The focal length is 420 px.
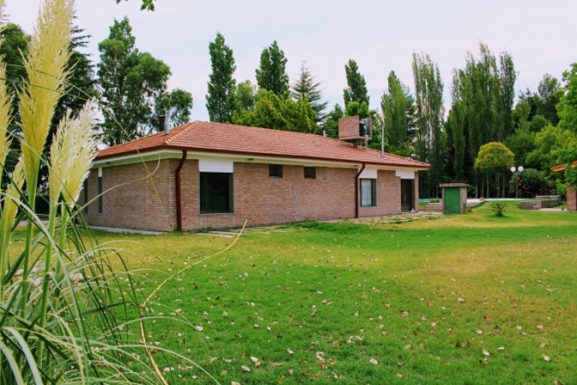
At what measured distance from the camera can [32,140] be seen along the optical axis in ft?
3.56

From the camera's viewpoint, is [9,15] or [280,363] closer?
[9,15]

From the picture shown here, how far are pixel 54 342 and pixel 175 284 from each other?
4.95m

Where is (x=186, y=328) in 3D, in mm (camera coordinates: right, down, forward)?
(-1012, 1348, 4176)

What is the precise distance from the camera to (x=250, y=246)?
9.81 metres

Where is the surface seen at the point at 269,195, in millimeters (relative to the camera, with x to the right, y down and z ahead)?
(-694, 110, 15484)

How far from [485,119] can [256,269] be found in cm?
3624

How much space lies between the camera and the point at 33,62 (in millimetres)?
1099

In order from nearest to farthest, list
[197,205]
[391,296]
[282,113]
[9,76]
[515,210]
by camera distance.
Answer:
[9,76] → [391,296] → [197,205] → [515,210] → [282,113]

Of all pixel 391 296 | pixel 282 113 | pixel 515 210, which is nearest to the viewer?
pixel 391 296

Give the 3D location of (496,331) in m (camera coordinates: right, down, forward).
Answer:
(2.06, 1.38, 4.16)

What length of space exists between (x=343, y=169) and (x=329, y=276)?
1216 cm

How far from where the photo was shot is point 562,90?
16.3 m

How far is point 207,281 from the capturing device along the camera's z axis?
20.0ft

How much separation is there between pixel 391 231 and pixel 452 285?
7534mm

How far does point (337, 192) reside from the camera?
18.0 meters

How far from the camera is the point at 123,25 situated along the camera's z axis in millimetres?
34812

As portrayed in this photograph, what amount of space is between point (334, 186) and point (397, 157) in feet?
20.8

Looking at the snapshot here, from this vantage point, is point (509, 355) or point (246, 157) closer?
point (509, 355)

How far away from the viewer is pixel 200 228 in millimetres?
13477

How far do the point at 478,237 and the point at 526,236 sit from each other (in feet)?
4.51

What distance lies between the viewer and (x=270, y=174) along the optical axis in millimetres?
15688

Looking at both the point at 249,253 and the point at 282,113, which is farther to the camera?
the point at 282,113
